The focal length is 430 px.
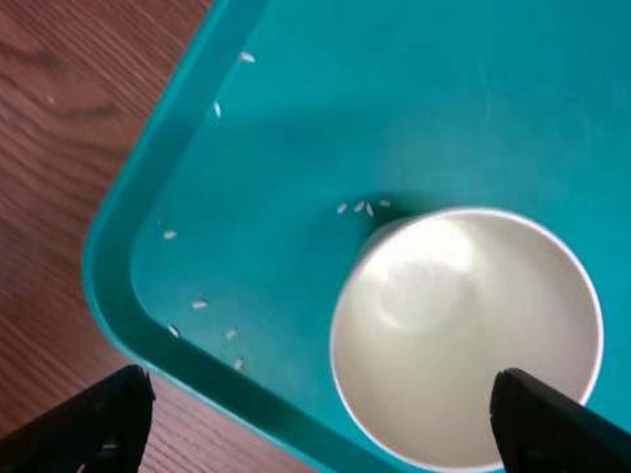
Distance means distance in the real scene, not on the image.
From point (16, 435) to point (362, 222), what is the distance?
0.507 feet

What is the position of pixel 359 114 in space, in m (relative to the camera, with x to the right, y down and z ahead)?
(0.020, -0.055, 0.192)

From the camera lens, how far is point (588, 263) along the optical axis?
0.198 metres

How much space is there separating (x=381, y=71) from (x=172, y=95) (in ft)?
0.300

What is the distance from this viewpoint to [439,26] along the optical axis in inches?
7.33

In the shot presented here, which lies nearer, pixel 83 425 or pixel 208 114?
pixel 83 425

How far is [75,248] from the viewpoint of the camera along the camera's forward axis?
210 millimetres

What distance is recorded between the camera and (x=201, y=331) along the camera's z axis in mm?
208

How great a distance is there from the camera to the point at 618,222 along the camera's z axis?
195 millimetres

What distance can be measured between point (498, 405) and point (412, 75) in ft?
0.478

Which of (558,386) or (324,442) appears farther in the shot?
(324,442)

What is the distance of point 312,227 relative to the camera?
200 millimetres

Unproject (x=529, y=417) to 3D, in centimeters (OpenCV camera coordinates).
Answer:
(4.0, 3.4, 7.9)

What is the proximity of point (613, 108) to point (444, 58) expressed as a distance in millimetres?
79

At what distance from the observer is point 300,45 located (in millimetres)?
189

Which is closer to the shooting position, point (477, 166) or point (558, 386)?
point (558, 386)

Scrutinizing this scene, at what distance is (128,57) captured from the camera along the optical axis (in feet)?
0.644
